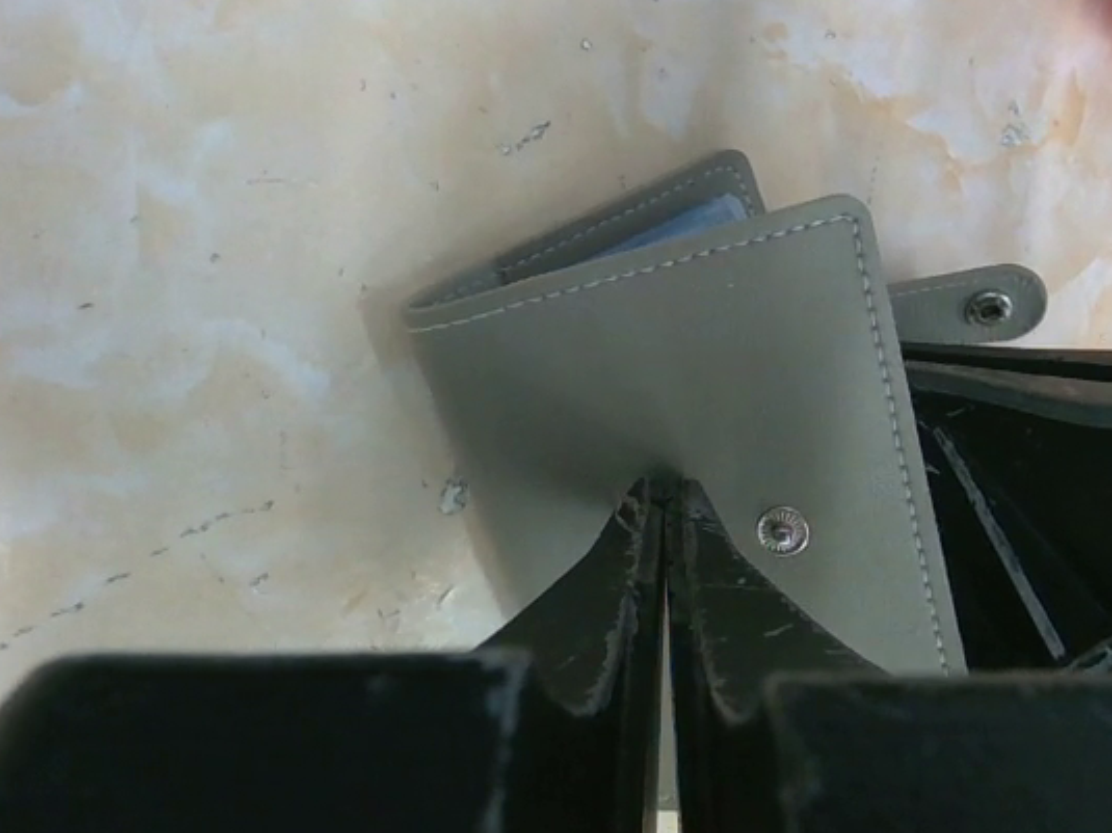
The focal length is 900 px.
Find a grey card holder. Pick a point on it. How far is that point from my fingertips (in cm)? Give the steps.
Where the fingertips would meet: pixel (665, 501), depth ≈ 14.9 cm
Grey card holder: pixel (666, 343), depth ≈ 14.6 cm
Forward = object depth - fingertip depth = 14.6 - 14.9 = -0.3 cm
Right of the fingertips ≈ 0.0 cm
Down from the fingertips ≈ -2.6 cm
Straight-line distance = sqrt(forward^2 + right^2 + down^2) = sqrt((-0.3)^2 + 0.0^2 + (-2.6)^2) = 2.6 cm
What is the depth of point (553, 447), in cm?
14.9
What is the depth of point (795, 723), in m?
0.032
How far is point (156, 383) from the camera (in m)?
0.133
